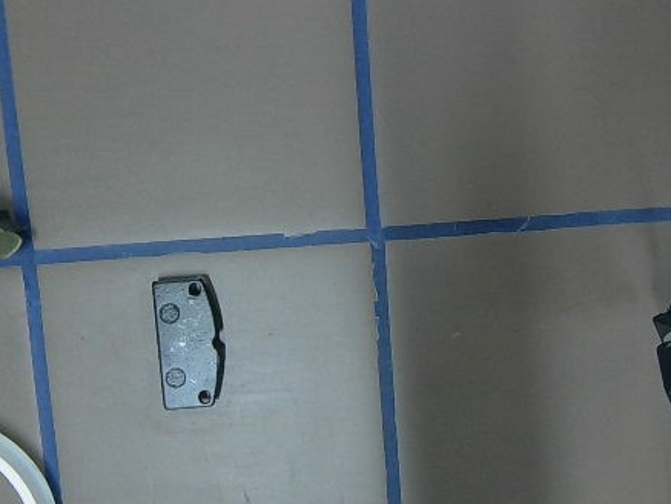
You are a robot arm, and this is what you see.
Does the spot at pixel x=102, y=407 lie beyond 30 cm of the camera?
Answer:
Yes.
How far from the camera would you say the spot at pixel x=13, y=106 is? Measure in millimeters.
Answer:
I'd say 493 mm.
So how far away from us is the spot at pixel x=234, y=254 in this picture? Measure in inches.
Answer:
That's 19.4 in.
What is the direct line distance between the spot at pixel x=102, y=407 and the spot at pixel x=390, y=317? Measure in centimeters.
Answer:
~21.1 cm
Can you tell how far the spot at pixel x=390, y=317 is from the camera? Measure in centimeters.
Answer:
Roughly 49.1 cm from the viewpoint.
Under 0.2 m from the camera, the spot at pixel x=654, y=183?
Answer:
No.
